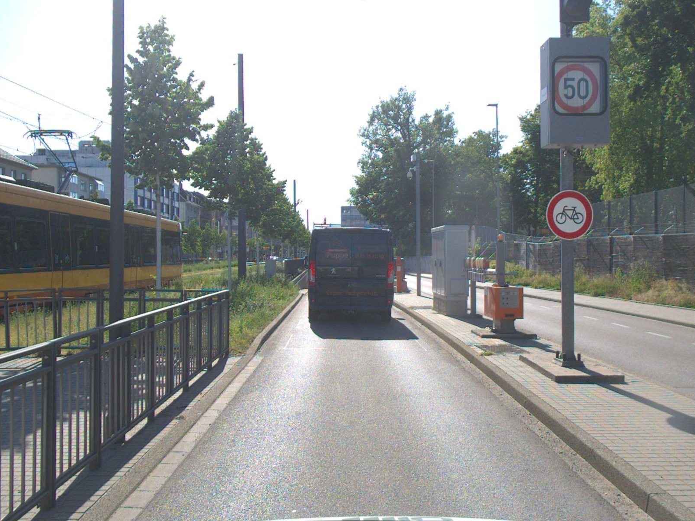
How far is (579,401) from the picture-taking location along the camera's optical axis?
6.73 meters

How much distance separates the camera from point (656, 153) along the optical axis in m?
49.6

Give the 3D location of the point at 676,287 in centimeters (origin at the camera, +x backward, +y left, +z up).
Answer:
(-2236, -1060, -83)

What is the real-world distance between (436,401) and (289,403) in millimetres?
1551

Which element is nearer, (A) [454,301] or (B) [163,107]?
(B) [163,107]

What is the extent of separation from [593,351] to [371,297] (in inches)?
252

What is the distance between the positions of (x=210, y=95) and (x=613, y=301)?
50.1 ft

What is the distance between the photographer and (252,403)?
7.17 m

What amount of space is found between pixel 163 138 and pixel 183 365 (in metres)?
6.84

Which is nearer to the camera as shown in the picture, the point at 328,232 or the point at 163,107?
the point at 163,107

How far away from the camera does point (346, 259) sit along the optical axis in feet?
52.0

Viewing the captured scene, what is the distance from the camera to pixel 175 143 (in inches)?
540

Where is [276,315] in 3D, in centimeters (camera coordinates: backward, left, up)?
(-1604, 161, -121)

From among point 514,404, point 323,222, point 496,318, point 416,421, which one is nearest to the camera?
point 416,421

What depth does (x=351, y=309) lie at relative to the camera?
15.8m

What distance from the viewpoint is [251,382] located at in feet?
27.2

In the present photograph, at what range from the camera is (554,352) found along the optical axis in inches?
363

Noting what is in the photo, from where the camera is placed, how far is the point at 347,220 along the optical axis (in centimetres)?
1618

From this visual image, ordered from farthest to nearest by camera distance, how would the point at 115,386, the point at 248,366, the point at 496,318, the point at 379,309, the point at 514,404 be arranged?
the point at 379,309
the point at 496,318
the point at 248,366
the point at 514,404
the point at 115,386

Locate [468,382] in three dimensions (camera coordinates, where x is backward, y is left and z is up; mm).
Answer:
(-8384, -1447, -1393)

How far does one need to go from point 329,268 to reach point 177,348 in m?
8.73

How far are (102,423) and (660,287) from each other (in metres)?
21.7

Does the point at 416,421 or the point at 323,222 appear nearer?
the point at 416,421
